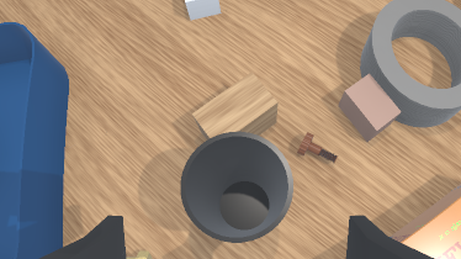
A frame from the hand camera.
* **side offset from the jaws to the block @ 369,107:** right by 106 millimeters
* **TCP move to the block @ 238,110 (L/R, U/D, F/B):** right by 2 millimeters; up by 46 millimeters; forward by 135 millimeters
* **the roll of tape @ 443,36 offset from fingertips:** right by 194 millimeters; up by 111 millimeters; forward by 181 millimeters
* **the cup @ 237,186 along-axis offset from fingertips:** 154 millimeters
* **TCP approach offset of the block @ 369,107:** 145 millimeters
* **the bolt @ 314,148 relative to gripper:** right by 64 millimeters; up by 13 millimeters; forward by 154 millimeters
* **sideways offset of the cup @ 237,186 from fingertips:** right by 1 millimeter
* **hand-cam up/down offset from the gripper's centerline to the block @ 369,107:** up by 47 millimeters
